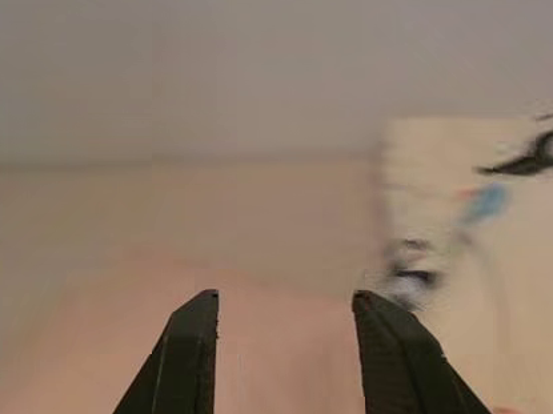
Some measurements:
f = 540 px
The point at column 464, row 389 vs the point at column 320, row 1: is the first one farther from the camera? (Y/N) Answer: N
whats closer to the camera the point at column 431, row 413 or the point at column 317, row 226 Answer: point at column 431, row 413
Checking: how far is the point at column 464, row 389 from the point at column 373, row 276 in millimetres? Number only. Answer: 645
For the point at column 307, row 384 and the point at column 373, row 276, whose distance to the camera is larger? Answer: point at column 373, row 276
If you measured straight from the point at column 317, row 226 to the point at column 431, row 413 with a ruler, what would you get in millimetres? Number only. Answer: 744
Find the depth of the point at column 352, row 33. I need it in millimetres. Number only. Answer: 878
Could you tell me how far apart the point at column 352, row 33 and the point at column 320, row 1 really are in millimetres? Number only. Answer: 70
